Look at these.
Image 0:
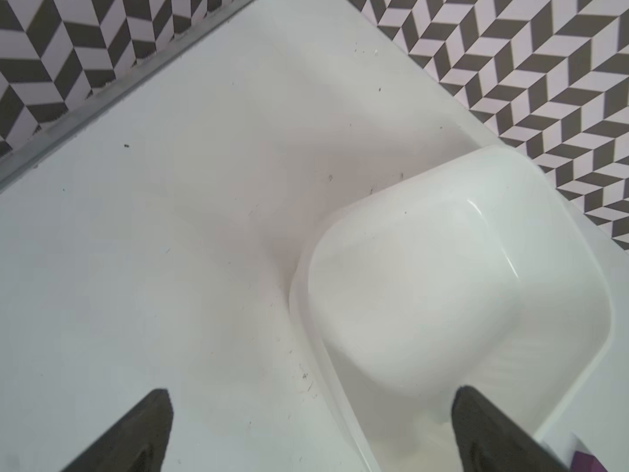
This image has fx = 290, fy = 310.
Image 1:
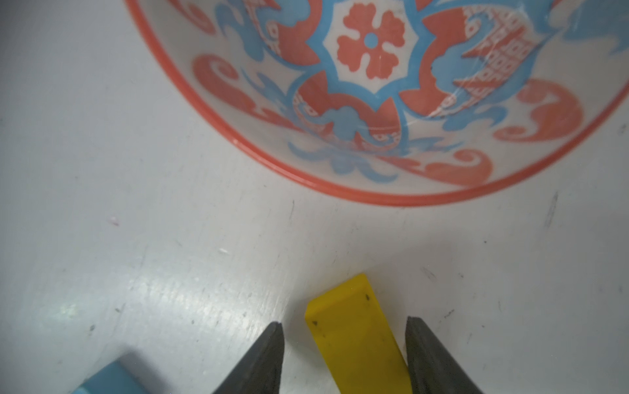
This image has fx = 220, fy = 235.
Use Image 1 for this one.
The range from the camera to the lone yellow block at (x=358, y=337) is 0.088 metres.
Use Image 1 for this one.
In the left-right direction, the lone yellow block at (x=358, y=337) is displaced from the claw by 0.007 metres right.
